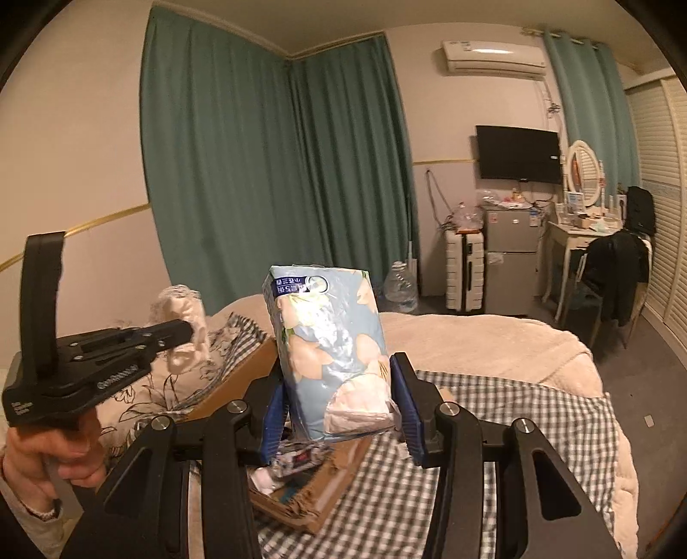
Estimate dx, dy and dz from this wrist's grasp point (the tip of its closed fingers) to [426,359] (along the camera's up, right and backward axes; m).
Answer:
(-0.127, 0.189, -0.444)

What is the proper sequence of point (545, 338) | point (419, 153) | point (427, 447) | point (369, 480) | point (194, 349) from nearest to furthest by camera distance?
1. point (427, 447)
2. point (194, 349)
3. point (369, 480)
4. point (545, 338)
5. point (419, 153)

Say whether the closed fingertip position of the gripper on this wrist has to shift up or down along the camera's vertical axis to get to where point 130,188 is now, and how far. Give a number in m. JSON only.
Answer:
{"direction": "up", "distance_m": 0.450}

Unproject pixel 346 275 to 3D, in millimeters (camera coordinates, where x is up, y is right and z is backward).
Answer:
(6, 1, -118)

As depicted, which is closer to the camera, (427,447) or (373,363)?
(427,447)

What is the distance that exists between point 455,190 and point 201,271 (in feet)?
6.140

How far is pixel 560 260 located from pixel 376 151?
1708 millimetres

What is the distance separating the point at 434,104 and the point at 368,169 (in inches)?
32.24

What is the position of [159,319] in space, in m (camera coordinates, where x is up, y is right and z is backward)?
(-0.030, -0.181, -0.213)

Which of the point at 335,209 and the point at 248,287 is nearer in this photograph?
the point at 248,287

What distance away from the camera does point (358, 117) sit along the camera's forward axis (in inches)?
76.11

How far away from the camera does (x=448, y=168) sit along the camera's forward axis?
5.979 feet

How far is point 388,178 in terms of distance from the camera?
2074mm

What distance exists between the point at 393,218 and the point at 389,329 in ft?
5.527

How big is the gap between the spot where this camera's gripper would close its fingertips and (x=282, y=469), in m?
0.307

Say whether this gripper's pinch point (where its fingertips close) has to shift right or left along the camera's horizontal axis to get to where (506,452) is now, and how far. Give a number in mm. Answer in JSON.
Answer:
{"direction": "right", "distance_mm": 49}

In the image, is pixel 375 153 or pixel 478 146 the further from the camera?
pixel 375 153

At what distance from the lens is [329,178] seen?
7.319ft

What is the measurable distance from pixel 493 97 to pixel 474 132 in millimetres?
375

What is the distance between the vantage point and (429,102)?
65.14 inches

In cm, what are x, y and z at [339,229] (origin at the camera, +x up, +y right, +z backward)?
(53.8, -3.6, -241.0)

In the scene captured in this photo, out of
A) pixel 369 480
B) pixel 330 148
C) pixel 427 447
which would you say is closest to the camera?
pixel 427 447

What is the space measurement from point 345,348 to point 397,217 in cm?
222.6

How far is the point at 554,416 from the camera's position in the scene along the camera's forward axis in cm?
31.1

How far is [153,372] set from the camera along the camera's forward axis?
392 mm

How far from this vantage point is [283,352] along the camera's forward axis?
3.88 inches

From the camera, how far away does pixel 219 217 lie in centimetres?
131.5
